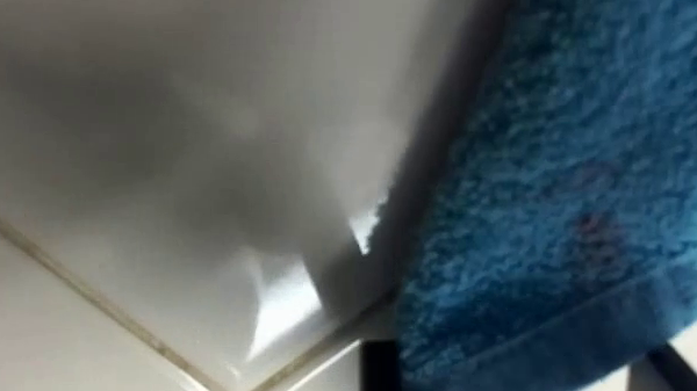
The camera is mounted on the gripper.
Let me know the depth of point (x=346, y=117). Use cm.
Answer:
Somewhere near 15.3 centimeters.
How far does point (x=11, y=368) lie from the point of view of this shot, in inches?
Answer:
6.6 inches or so.
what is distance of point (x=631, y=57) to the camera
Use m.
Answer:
Close to 0.139 meters.
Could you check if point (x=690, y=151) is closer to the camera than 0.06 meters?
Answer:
no
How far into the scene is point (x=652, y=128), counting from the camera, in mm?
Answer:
Its depth is about 144 millimeters.
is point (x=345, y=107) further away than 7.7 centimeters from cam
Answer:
yes
